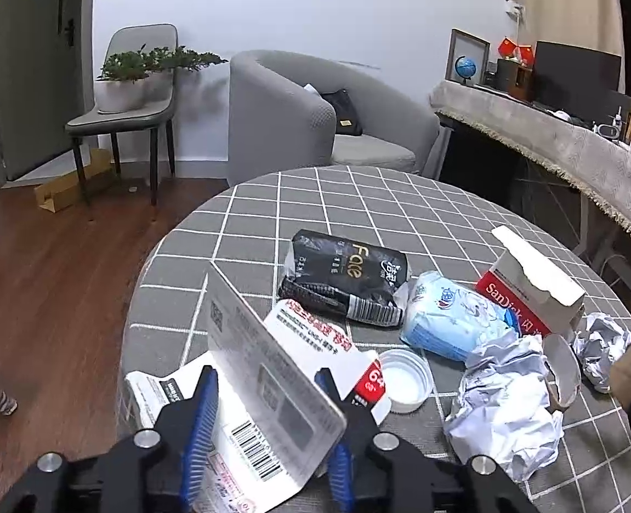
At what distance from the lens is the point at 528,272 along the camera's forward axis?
0.560 feet

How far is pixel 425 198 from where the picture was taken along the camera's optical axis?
0.372 metres

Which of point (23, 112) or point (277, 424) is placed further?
point (23, 112)

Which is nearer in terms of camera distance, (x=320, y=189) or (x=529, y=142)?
(x=320, y=189)

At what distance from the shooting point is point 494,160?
1.491 m

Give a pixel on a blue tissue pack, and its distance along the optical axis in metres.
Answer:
[454,317], 0.168 metres

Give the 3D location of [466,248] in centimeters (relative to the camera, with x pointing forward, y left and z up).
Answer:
(28.8, -13.9, 1.0)

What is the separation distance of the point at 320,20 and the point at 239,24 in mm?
371

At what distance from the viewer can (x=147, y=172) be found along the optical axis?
1572mm

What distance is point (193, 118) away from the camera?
1488 millimetres

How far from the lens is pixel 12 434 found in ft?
1.412

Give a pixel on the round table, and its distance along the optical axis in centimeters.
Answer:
(323, 197), 32.2 centimeters

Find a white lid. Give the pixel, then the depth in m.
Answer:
(405, 380), 0.149 m

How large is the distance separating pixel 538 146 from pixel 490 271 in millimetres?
1011

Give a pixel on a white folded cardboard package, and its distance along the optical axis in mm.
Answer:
(268, 372), 101 mm

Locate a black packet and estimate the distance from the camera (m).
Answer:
[342,276], 0.187 m

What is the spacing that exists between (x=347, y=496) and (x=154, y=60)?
147.3cm

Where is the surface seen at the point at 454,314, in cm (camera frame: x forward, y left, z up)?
(17.0, -7.6, -2.9)

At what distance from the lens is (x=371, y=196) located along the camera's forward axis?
1.127ft

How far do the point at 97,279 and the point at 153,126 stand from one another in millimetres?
594

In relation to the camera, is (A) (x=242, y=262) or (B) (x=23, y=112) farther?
(B) (x=23, y=112)

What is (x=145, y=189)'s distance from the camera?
1481mm
